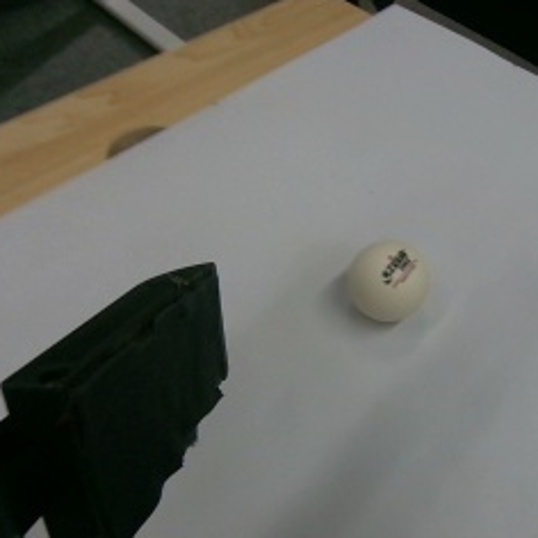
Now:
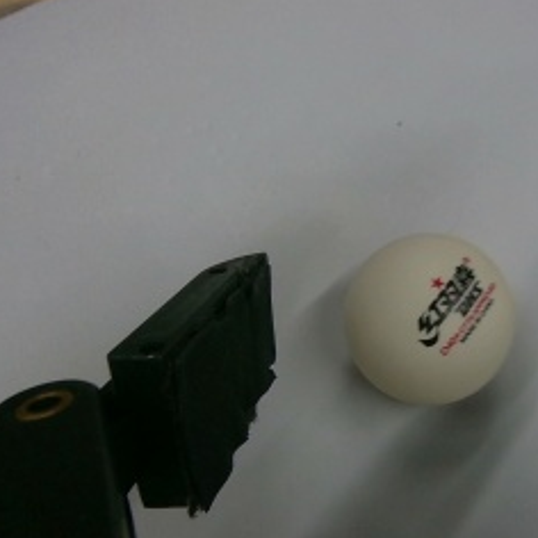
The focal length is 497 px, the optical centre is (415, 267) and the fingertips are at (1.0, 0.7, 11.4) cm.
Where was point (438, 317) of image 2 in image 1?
[391, 271]
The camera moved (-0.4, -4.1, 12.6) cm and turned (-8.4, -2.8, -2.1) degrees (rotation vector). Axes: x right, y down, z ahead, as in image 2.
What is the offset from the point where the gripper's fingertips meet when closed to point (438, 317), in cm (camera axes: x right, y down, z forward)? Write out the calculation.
In image 1: (391, 271)
Lens distortion: small
Without the rotation = (391, 271) rotated by (8.4, 2.8, 2.1) degrees = (416, 197)
Shift in y = 197 - 317 = -120 px
Pixels from centre = 197 - 267 = -70 px
Depth = (focal length * move down - pixels from centre * move ahead) / shift = (497 * (-4.1) - (-70) * 12.6) / (-120) = (-2037.7 - (-882)) / (-120) = -1155.7 / (-120) = 9.6 cm
Right of the camera = (x - centre x) * depth / focal length = (438 - 415) * 9.6 / 497 = 0.4 cm
Down from the camera = (y - centre y) * depth / focal length = (317 - 267) * 9.6 / 497 = 1.0 cm
From the fingertips = (right, down, depth) - fingertips = (0.4, 1.0, 9.6) - (1.0, 0.7, 11.4) = (-0.6, 0.3, -1.8) cm
Would closing now pinch that exact spot? yes
